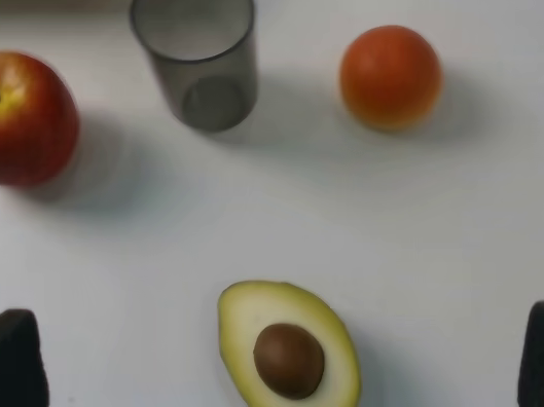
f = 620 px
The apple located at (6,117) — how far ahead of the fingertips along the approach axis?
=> about 0.228 meters
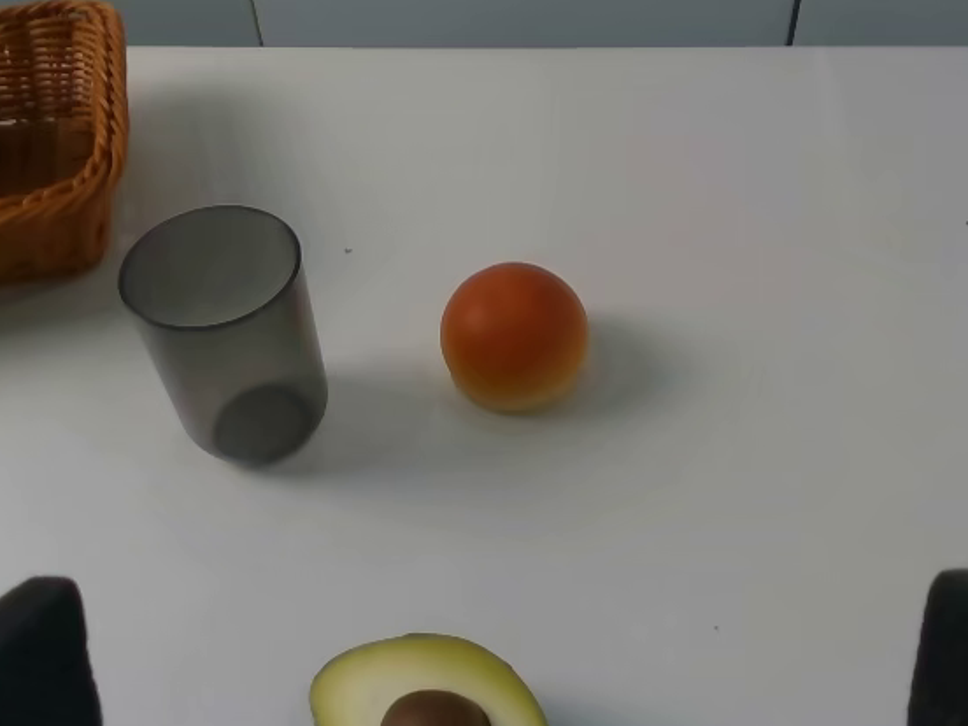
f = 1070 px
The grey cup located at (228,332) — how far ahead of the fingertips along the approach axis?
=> about 0.256 meters
